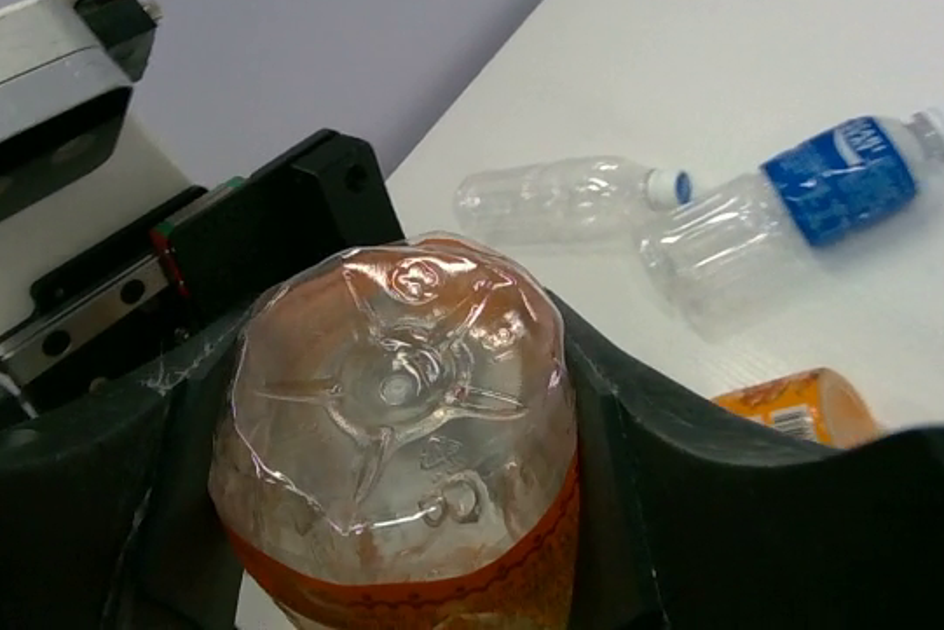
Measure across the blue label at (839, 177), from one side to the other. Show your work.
True size ≈ 6.1 cm
Opposite edges: (818, 135), (863, 226)
Size in pixels = √((863 - 818)² + (226 - 135)²) = 102 px
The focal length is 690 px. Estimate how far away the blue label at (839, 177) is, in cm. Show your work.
Depth = focal length · true size / size in pixels = 690 · 6.1 / 102 = 41.3 cm
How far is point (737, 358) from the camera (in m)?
0.45
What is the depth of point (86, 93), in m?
0.13
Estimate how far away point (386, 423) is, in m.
0.10
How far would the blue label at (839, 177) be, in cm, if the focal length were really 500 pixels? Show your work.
Depth = focal length · true size / size in pixels = 500 · 6.1 / 102 = 29.9 cm
